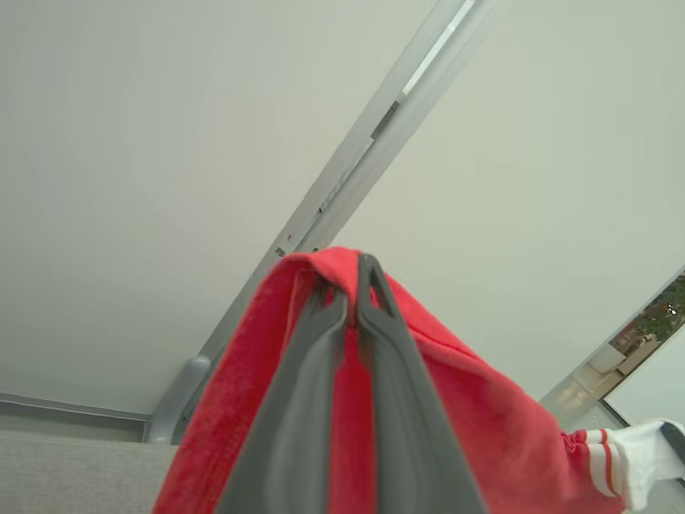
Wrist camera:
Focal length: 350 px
Distance of the point at (270, 96) relative to the point at (673, 233)?
Options: 38 in | 57 in | 26 in | 18 in
38 in
Distance of the point at (523, 298) relative to the point at (287, 46)?
Options: 28 in | 15 in
28 in
Distance of the point at (536, 378) relative to the point at (94, 165)?
Options: 92 in | 191 in | 395 in | 45 in
45 in
What depth does the camera see the point at (523, 298) at?
Options: 15 in | 31 in
31 in
Depth-wise, which is further back, the point at (287, 46) or the point at (536, 378)?
Options: the point at (287, 46) | the point at (536, 378)
the point at (536, 378)
